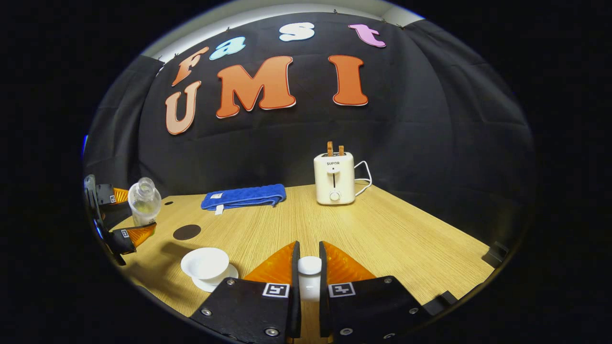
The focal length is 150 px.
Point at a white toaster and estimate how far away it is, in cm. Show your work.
Pixel: (334, 167)
Endpoints: (314, 177), (353, 174)
Size in pixels = √((353 - 314)² + (177 - 174)²) = 39 px
Actual size ≈ 12.0 cm
Depth = focal length × actual size / size in pixels = 150 × 12.0 / 39 = 46.2 cm
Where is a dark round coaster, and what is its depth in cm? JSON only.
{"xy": [188, 231], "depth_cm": 31.9}
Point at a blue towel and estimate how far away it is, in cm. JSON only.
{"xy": [262, 195], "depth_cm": 56.0}
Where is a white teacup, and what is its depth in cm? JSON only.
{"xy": [207, 266], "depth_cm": 13.1}
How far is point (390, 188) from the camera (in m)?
0.677
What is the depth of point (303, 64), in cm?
53.7
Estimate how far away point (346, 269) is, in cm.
8.8
